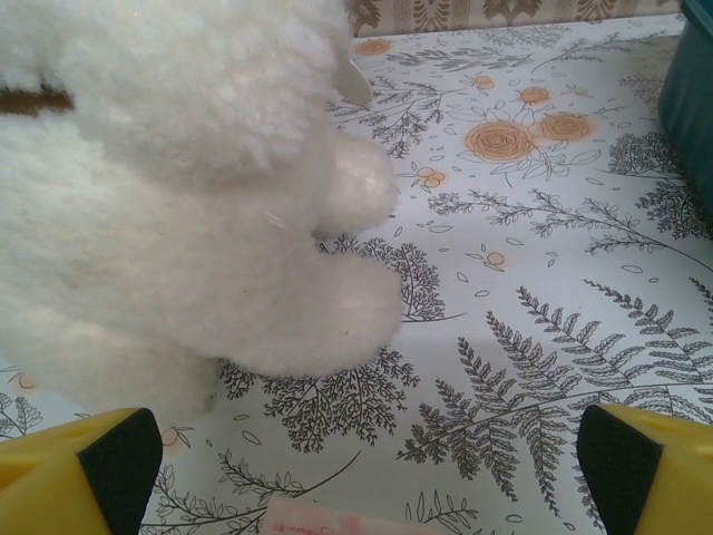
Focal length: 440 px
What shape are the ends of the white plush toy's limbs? They are rounded, like soft stubs.
Order the spot at (134, 266) and the spot at (370, 105) by distance to the camera: which is closest? the spot at (134, 266)
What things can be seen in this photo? White plush toy, teal object, pink object, patterned surface, yellow and black gripper fingers
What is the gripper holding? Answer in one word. Nothing
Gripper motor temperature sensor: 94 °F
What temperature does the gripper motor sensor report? 94 °F
